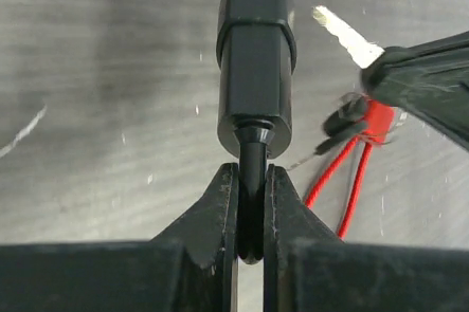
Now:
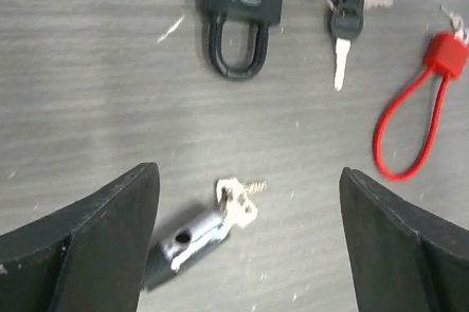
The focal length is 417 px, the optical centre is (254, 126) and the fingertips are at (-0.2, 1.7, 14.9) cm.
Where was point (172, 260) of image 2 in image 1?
out of view
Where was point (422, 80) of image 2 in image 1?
[350, 147]
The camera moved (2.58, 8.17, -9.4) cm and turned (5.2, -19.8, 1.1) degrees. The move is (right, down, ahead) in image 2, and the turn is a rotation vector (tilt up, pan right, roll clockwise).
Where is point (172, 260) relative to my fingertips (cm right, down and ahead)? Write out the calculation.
Match in image 1: out of view, so can't triangulate
Estimated depth ≈ 24.7 cm
Right of the camera = (x - centre x) * depth / focal length = (172 - 254) * 24.7 / 417 = -4.9 cm
Down from the camera = (y - centre y) * depth / focal length = (260 - 126) * 24.7 / 417 = 7.9 cm
Offset = (right, down, depth) - fingertips = (-4.9, 7.9, 24.7) - (-0.2, 1.7, 14.9) = (-4.7, 6.2, 9.8) cm
Between the fingers? no
